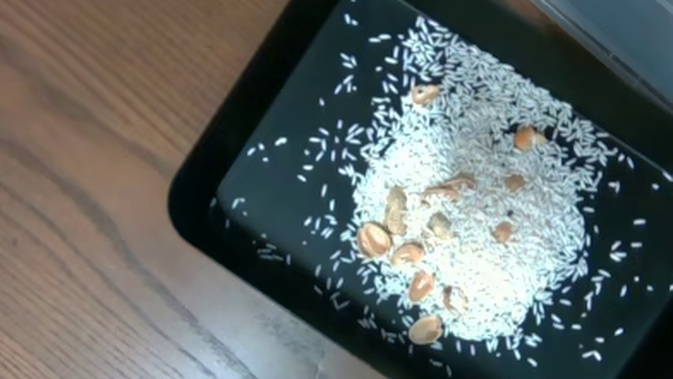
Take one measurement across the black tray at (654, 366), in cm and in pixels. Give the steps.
Actual size ≈ 20.0 cm
Edge pixels: (380, 369), (587, 55)
Size in the image = √((587 - 380)² + (369 - 55)²) = 376 px
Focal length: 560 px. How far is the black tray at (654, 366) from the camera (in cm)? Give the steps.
Distance from the camera = focal length · actual size / size in the image = 560 · 20.0 / 376 = 29.8 cm
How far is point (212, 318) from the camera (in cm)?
32.7
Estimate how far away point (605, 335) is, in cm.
31.1
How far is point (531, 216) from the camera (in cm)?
30.6
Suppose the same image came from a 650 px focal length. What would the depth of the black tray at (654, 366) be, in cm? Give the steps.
Distance from the camera = focal length · actual size / size in the image = 650 · 20.0 / 376 = 34.6 cm
